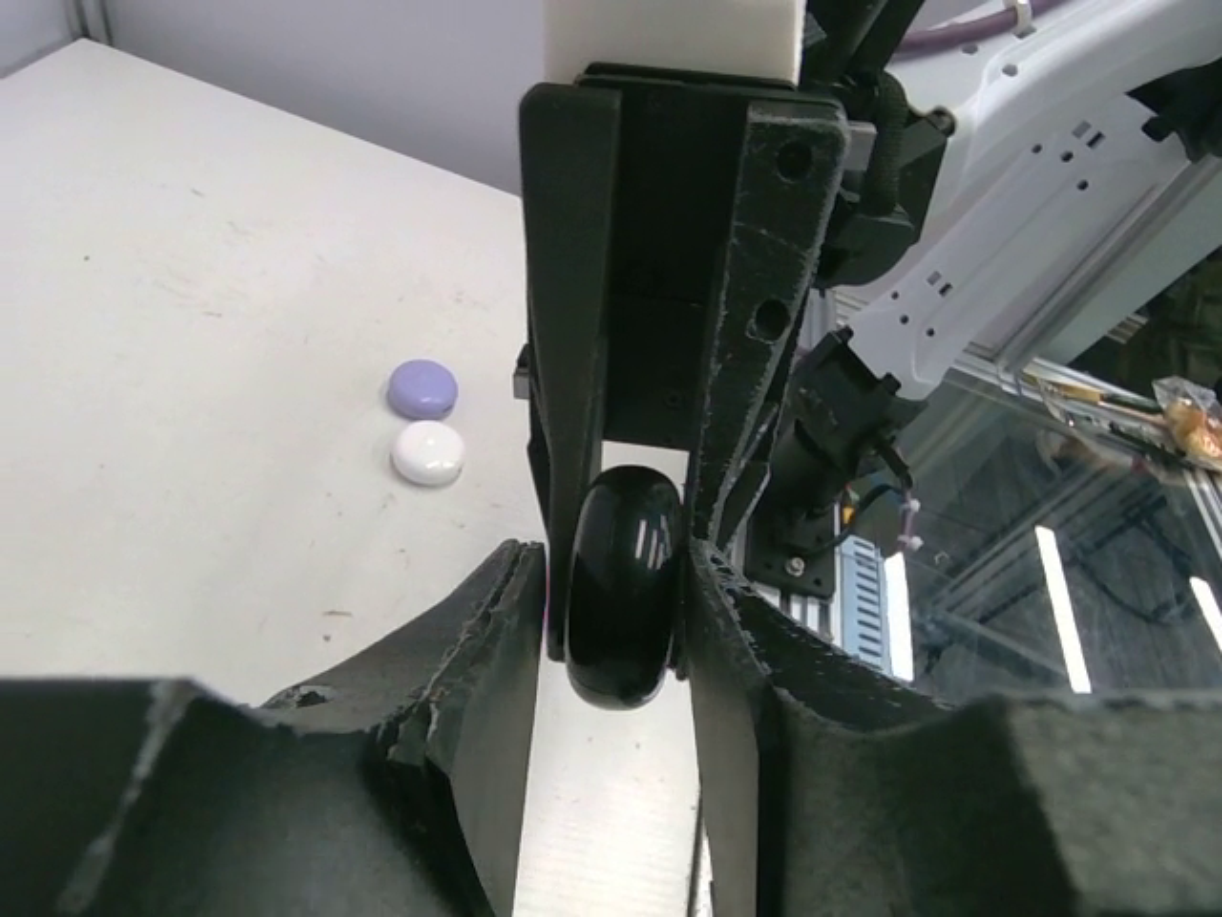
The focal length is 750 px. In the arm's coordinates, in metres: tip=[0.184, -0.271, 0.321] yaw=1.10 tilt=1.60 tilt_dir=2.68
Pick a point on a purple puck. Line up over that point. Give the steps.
Purple puck: at (422, 392)
Where the gripper would land: (612, 556)
Offset right in the picture ≈ -0.072 m
Offset up in the picture ≈ 0.307 m
Picture right, in the arm's axes = (cos(yaw), sin(yaw)) = (cos(1.10), sin(1.10)) = (0.454, 0.891)
Picture up, in the arm's axes = (-sin(yaw), cos(yaw)) = (-0.891, 0.454)
Move = offset right × picture right + offset up × picture up = -0.072 × (0.454, 0.891) + 0.307 × (-0.891, 0.454) = (-0.306, 0.075) m
Target = tip + move = (0.184, -0.271) + (-0.306, 0.075) = (-0.122, -0.196) m
Distance to move = √((-0.306)² + 0.075²) = 0.315 m
Lined up to begin with (within 0.02 m)? 0.315 ≥ 0.02, so no
